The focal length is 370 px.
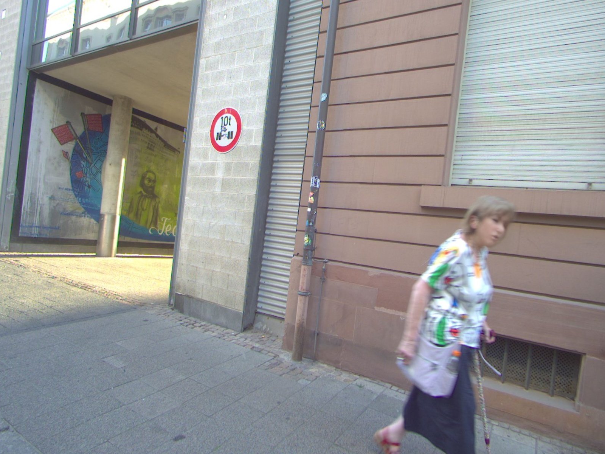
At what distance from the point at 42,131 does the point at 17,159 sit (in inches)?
34.6

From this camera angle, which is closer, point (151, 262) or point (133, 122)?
point (151, 262)

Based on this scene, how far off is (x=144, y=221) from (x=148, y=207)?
0.44 m

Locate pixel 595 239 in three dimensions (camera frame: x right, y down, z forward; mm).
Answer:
(2209, 93, 2760)

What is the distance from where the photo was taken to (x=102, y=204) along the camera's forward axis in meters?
10.2

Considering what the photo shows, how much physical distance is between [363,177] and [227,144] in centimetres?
198

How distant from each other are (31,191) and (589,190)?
10908 mm

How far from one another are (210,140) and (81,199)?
7.03m

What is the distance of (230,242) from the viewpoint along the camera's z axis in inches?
190

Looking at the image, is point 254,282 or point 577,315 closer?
point 577,315

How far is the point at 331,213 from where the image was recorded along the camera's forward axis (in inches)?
156

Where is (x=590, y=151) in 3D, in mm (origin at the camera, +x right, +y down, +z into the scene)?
(2353, -596, 3007)

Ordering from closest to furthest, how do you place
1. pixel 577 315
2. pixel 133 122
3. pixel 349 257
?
1. pixel 577 315
2. pixel 349 257
3. pixel 133 122

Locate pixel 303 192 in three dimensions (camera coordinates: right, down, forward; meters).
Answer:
(0.02, -0.37, 4.22)

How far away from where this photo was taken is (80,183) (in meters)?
10.1

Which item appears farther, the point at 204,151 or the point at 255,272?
the point at 204,151

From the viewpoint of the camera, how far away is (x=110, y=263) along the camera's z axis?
9226mm

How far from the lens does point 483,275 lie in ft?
6.81

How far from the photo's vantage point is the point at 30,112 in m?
9.07

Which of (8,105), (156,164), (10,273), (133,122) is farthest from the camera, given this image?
(156,164)

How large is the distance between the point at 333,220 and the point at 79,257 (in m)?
8.48

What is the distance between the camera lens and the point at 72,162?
9.99 metres

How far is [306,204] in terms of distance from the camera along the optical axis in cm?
420
